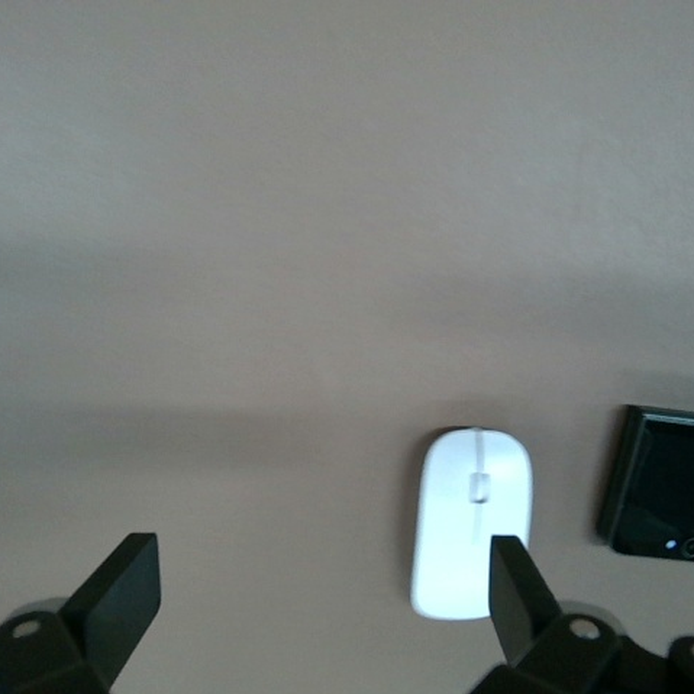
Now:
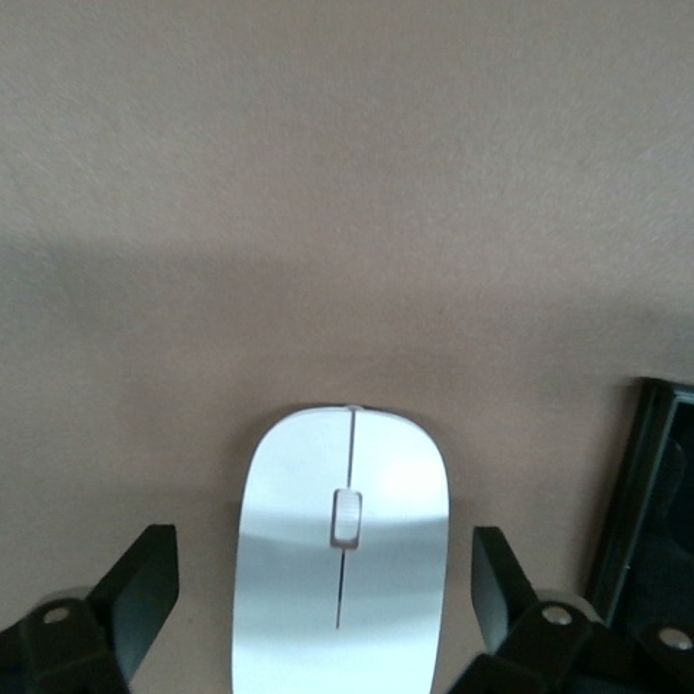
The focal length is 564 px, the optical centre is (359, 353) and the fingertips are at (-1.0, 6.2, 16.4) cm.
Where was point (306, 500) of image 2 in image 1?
[457, 478]
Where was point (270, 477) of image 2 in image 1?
[437, 466]
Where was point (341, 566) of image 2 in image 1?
[476, 513]
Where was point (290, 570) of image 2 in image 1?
[447, 516]
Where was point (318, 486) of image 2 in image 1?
[462, 470]
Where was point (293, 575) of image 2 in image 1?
[448, 517]
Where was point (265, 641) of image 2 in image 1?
[436, 552]
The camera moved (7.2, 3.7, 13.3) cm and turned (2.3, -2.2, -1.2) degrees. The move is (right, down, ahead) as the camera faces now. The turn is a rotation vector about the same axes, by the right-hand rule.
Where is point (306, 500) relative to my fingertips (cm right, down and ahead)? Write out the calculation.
Match in image 1: (457, 478)
Lens distortion: small
Corrected for the turn = (457, 478) rotated by (-2.3, 2.2, 1.2) degrees = (478, 505)
Shift in x = 478 - 306 = 172 px
Pixels from centre = 478 - 359 = 119 px
Depth = (focal length * move right - pixels from centre * move ahead) / shift = (564 * 7.2 - 119 * 13.3) / 172 = (4060.8 - 1582.7) / 172 = 2478.1 / 172 = 14.4 cm
Right of the camera = (x - centre x) * depth / focal length = (306 - 359) * 14.4 / 564 = -1.4 cm
Down from the camera = (y - centre y) * depth / focal length = (500 - 353) * 14.4 / 564 = 3.8 cm
From the fingertips = (right, down, depth) - fingertips = (-1.4, 3.8, 14.4) - (-1.0, 6.2, 16.4) = (-0.4, -2.4, -2.0) cm
Is that point where the fingertips would close? no
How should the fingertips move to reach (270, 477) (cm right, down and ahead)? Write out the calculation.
Match in image 1: (437, 466)
Lens distortion: small
Corrected for the turn = (437, 466) rotated by (-2.3, 2.2, 1.2) degrees = (457, 492)
Shift in x = 457 - 270 = 187 px
Pixels from centre = 457 - 359 = 98 px
Depth = (focal length * move right - pixels from centre * move ahead) / shift = (564 * 7.2 - 98 * 13.3) / 187 = (4060.8 - 1303.4) / 187 = 2757.4 / 187 = 14.7 cm
Right of the camera = (x - centre x) * depth / focal length = (270 - 359) * 14.7 / 564 = -2.3 cm
Down from the camera = (y - centre y) * depth / focal length = (477 - 353) * 14.7 / 564 = 3.2 cm
From the fingertips = (right, down, depth) - fingertips = (-2.3, 3.2, 14.7) - (-1.0, 6.2, 16.4) = (-1.3, -3.0, -1.7) cm
Is that point where the fingertips would close? no
